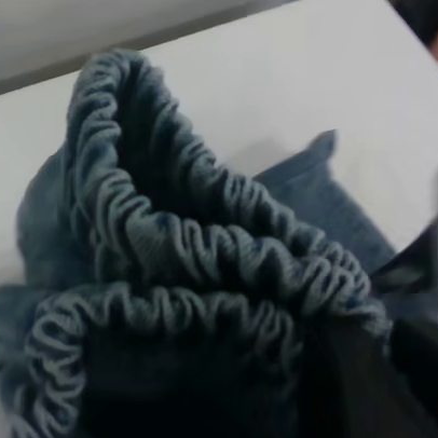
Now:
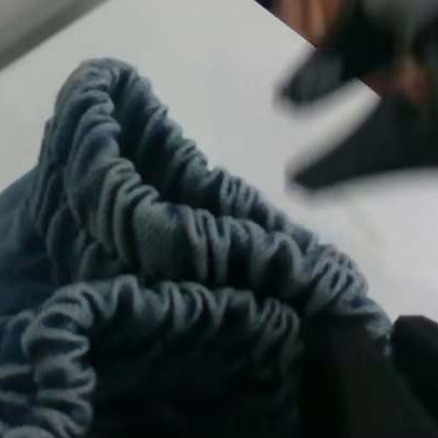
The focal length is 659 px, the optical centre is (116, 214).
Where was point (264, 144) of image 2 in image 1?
[429, 171]
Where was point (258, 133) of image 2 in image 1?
[424, 160]
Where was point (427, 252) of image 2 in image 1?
out of view
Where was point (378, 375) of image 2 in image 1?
on the gripper
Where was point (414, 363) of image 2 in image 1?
on the gripper
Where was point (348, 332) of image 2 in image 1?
on the gripper
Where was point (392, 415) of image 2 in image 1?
on the gripper
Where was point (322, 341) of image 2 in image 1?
on the gripper
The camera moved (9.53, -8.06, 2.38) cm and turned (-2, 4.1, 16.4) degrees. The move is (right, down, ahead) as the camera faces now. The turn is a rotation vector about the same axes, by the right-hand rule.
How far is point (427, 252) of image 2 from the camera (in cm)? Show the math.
Match in image 1: out of view, so can't triangulate
Depth: about 68.4 cm
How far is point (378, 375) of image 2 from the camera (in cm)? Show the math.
Match in image 1: it moves with the camera, so can't triangulate
Depth: about 9.9 cm
